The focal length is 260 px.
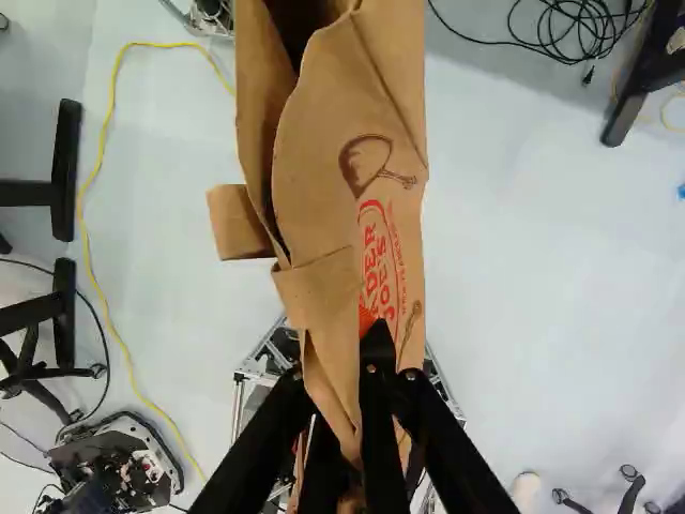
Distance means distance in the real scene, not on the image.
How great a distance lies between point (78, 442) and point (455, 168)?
219.2 centimetres

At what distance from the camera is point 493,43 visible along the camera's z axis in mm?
888

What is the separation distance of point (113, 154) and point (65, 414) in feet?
4.36

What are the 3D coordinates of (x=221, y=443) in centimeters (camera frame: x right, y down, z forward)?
(-69.2, 92.4, 133.3)

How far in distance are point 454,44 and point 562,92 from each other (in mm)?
437

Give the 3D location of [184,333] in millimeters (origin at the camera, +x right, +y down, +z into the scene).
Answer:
(-791, 307, 1200)

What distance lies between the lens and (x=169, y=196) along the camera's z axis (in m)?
1.06

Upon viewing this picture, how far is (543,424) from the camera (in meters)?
1.23

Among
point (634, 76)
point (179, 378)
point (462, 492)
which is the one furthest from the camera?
point (179, 378)

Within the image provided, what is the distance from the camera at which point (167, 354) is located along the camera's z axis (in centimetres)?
122.7

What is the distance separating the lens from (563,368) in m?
1.16

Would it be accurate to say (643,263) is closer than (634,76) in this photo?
No

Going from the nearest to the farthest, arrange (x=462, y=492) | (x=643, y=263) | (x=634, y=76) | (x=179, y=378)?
(x=462, y=492) → (x=634, y=76) → (x=643, y=263) → (x=179, y=378)

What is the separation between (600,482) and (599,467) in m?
0.11

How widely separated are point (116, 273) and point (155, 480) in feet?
3.42

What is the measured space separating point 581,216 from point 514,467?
1.27 m

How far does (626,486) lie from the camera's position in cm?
127.7

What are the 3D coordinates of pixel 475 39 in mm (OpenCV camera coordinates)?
(439, -818, 887)

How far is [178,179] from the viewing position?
104.3 centimetres

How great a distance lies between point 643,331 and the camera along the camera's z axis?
43.23 inches

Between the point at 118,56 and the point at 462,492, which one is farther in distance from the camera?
the point at 118,56

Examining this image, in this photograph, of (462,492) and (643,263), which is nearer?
(462,492)

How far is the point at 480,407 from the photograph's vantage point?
48.28 inches
